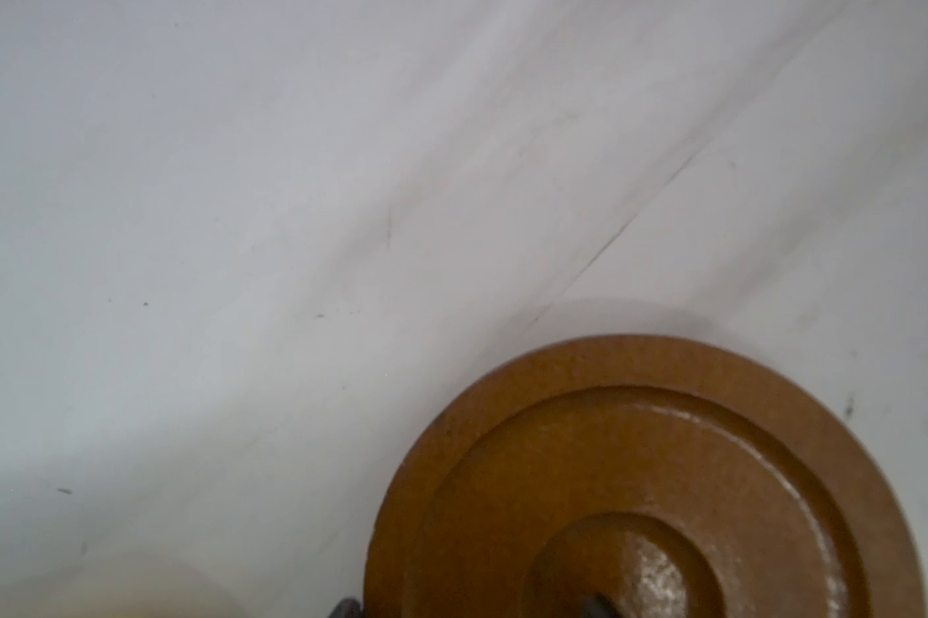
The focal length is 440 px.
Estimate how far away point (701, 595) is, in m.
0.092
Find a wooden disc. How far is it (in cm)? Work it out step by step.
Location: (636, 469)
Edge pixels: (367, 562), (916, 558)
Apparent span = √((916 - 367)² + (562 - 558)²) = 549 px
Real span ≈ 10.5 cm
Depth = focal length × real span / apparent span = 440 × 10.5 / 549 = 8.4 cm
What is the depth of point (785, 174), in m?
0.090
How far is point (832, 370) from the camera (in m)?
0.091
